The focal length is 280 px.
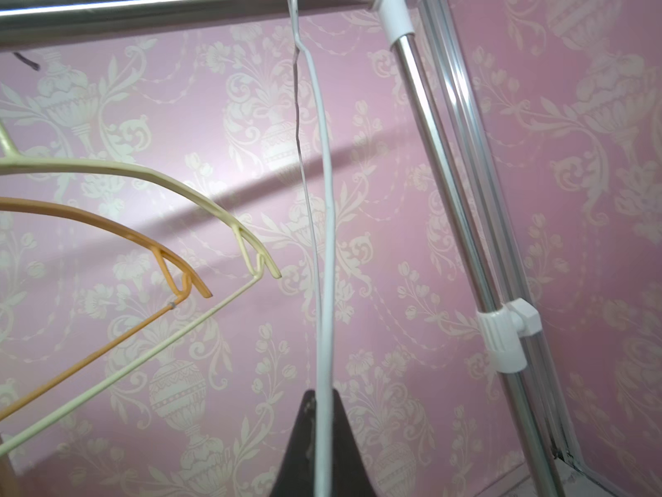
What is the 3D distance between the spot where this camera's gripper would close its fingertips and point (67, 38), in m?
0.230

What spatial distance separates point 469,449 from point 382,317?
11.74 inches

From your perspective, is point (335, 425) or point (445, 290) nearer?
point (335, 425)

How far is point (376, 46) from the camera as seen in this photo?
1.613ft

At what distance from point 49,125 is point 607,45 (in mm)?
721

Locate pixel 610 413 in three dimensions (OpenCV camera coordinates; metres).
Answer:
(0.456, 0.253, 0.473)

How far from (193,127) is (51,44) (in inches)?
10.99

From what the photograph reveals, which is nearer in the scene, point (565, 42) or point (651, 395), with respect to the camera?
point (565, 42)

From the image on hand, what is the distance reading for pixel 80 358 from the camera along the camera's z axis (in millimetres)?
389

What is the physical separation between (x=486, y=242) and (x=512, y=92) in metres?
0.243

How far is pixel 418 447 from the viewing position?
51.3cm

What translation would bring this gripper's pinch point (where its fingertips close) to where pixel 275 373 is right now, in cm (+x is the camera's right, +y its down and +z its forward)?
(-8.8, 14.1, 35.7)

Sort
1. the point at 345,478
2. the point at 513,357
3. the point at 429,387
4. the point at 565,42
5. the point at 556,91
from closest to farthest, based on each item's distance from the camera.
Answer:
the point at 345,478 < the point at 513,357 < the point at 565,42 < the point at 556,91 < the point at 429,387

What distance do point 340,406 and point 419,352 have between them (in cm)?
47.5

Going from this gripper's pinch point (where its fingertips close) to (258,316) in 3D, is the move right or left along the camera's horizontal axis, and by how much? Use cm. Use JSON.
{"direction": "left", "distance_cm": 11.4}

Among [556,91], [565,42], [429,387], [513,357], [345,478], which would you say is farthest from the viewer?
[429,387]

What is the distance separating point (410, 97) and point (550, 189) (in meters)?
0.338

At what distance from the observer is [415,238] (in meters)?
0.512

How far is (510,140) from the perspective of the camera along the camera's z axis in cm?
47.1

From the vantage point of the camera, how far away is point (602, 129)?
1.174 ft

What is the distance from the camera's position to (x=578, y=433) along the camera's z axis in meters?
0.545

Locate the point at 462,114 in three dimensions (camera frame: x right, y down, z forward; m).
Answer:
(0.235, -0.224, 0.506)

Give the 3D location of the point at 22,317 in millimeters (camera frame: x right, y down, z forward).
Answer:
(-429, 90, 372)

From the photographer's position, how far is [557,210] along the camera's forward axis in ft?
1.449

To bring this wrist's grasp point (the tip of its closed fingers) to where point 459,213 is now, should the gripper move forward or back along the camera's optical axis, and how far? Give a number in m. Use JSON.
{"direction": "forward", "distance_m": 0.145}

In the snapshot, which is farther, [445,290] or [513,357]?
[445,290]

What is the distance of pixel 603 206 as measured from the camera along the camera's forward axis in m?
0.384
